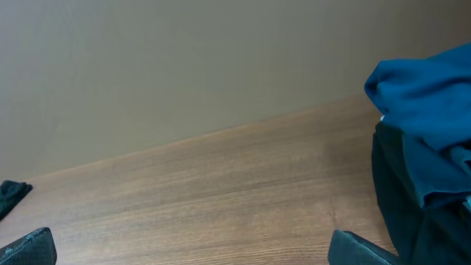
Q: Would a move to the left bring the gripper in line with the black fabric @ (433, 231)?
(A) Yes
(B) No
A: B
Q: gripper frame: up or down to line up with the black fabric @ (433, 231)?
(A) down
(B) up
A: A
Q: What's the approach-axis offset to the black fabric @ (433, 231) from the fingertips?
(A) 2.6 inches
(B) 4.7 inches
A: B
